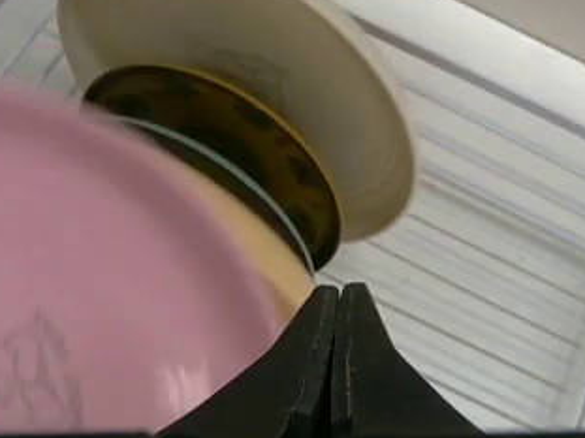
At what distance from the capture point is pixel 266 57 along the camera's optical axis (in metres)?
0.334

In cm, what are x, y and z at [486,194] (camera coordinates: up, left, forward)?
(1.6, -12.7, 47.7)

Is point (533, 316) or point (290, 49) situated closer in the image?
point (290, 49)

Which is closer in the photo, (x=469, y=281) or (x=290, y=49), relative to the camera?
(x=290, y=49)

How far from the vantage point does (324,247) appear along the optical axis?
15.11 inches

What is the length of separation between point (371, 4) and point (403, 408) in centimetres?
47.2

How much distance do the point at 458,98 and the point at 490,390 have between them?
0.195 m

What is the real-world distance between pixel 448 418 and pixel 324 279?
371mm

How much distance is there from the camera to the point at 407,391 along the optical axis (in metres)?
0.089

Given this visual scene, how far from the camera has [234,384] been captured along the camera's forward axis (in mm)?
96

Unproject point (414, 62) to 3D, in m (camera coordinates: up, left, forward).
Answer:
(0.108, -0.085, 0.507)

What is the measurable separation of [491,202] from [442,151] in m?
0.046

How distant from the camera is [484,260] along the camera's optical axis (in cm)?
46.2

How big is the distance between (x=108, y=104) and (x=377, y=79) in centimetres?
14.7

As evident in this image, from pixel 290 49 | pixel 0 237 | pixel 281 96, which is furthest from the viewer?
pixel 281 96

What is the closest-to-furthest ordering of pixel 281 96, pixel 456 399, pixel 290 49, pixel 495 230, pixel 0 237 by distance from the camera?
pixel 0 237, pixel 290 49, pixel 281 96, pixel 456 399, pixel 495 230

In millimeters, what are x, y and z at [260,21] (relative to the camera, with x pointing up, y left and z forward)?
(84, 13, 317)

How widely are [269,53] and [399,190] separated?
0.087 metres

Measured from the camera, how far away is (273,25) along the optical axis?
0.314 m

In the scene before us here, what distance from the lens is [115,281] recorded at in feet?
0.716

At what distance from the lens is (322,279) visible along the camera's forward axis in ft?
1.487

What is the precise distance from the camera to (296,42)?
12.46 inches
